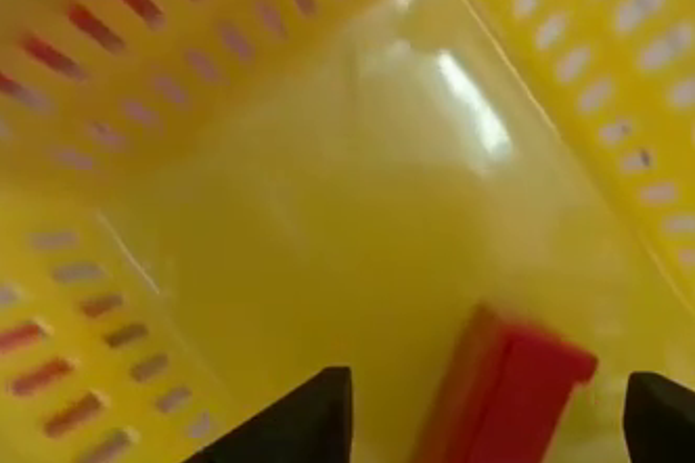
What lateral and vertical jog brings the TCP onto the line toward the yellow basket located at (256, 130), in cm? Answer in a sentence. Lining up the fingers on the yellow basket located at (256, 130) means moving them 4.4 centimeters to the left and 3.7 centimeters up.
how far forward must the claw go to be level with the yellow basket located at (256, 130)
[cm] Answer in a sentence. The forward distance from the fingertips along the tool axis to the yellow basket located at (256, 130) is 3.8 centimeters.
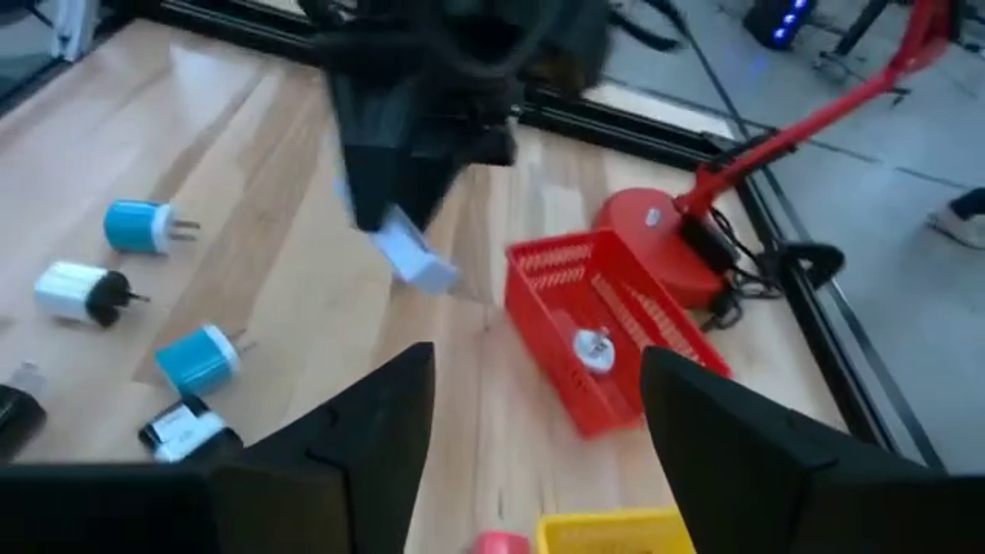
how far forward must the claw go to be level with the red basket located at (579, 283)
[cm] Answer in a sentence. The forward distance from the fingertips along the tool axis to the red basket located at (579, 283) is 31.9 centimeters.
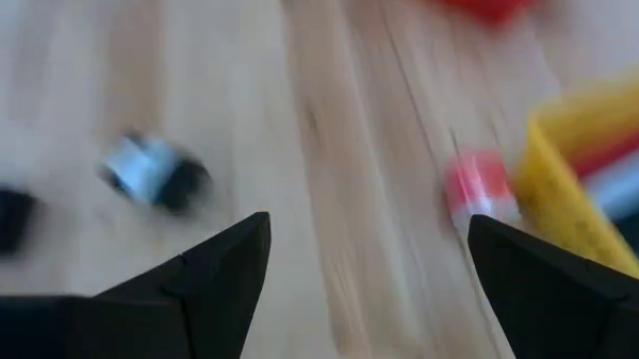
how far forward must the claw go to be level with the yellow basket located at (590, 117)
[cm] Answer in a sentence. The forward distance from the fingertips along the tool axis to the yellow basket located at (590, 117) is 7.5 centimeters.
